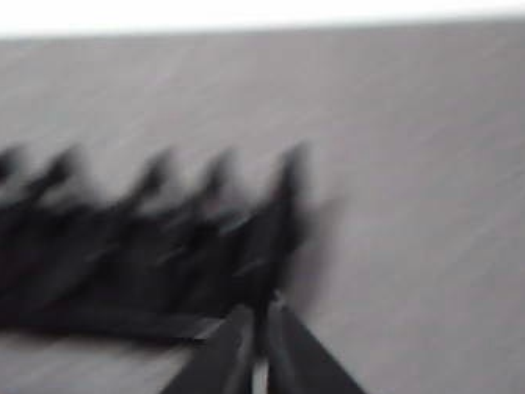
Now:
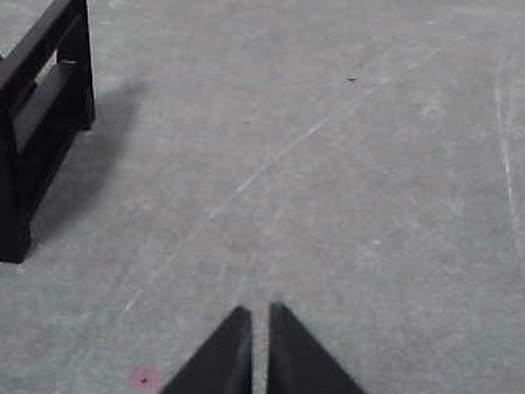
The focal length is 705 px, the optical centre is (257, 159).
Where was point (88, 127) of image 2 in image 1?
[305, 239]
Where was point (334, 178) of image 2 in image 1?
[499, 278]
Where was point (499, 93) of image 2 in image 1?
out of view
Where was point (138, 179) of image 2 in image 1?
[346, 285]
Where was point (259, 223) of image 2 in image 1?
[440, 322]
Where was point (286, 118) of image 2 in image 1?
[457, 221]
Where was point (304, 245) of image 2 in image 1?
[476, 341]
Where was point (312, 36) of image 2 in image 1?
[478, 132]
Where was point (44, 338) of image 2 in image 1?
out of view
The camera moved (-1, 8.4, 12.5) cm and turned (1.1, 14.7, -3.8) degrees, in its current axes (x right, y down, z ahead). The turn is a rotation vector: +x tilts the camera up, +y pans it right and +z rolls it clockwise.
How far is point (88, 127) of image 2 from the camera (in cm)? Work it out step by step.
Match in image 1: (305, 239)
Lens distortion: small
Without the rotation = (305, 239) rotated by (-1.1, -14.7, 3.8) degrees = (116, 251)
Parallax in y = 251 - 127 = 124 px
Pixels from centre = 251 - 159 = 92 px
Depth = (focal length · move down - pixels from centre · move ahead) / parallax = (705 · 8.4 - 92 · 12.5) / 124 = (5922 - 1150) / 124 = 4772 / 124 = 38.5 cm
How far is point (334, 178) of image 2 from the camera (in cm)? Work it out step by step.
Match in image 1: (499, 278)
Lens distortion: small
Without the rotation = (499, 278) rotated by (-1.1, -14.7, 3.8) degrees = (302, 295)
Parallax in y = 295 - 178 = 117 px
Pixels from centre = 295 - 159 = 136 px
Depth = (focal length · move down - pixels from centre · move ahead) / parallax = (705 · 8.4 - 136 · 12.5) / 117 = (5922 - 1700) / 117 = 4222 / 117 = 36.1 cm
